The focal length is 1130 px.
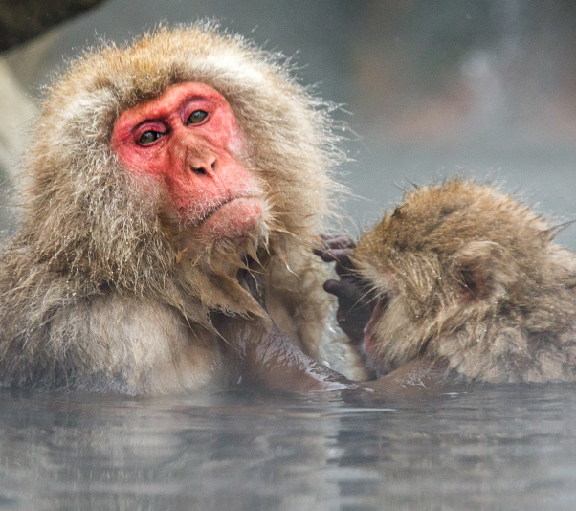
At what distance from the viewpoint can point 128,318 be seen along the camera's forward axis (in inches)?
136

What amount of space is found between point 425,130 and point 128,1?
154 inches

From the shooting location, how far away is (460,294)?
358 centimetres

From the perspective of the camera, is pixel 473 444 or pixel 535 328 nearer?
pixel 473 444

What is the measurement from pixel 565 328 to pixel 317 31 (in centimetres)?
1141

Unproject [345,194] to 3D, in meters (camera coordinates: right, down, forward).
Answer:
(0.21, -0.22, 4.17)

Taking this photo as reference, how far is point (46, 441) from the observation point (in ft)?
9.24

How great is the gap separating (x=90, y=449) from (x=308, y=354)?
1.48 metres

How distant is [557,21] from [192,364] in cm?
1132

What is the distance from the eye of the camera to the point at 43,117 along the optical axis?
379 centimetres

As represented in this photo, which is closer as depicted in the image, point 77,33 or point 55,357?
point 55,357

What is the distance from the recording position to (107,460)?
99.9 inches

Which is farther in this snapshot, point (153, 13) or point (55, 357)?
point (153, 13)

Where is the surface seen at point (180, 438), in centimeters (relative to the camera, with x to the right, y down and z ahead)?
(-27, 45, 281)

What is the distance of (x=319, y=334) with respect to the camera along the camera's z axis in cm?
416

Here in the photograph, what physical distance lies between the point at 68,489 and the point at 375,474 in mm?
623

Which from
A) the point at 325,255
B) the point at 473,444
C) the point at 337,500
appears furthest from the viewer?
the point at 325,255

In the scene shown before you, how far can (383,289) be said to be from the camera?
12.2ft

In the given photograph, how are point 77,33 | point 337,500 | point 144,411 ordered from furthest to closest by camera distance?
point 77,33 → point 144,411 → point 337,500

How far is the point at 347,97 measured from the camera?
45.9 ft

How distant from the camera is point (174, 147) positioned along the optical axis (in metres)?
3.43

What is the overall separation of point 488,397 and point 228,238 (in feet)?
2.93

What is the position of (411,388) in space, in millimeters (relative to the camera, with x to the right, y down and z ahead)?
(371, 397, 3428)
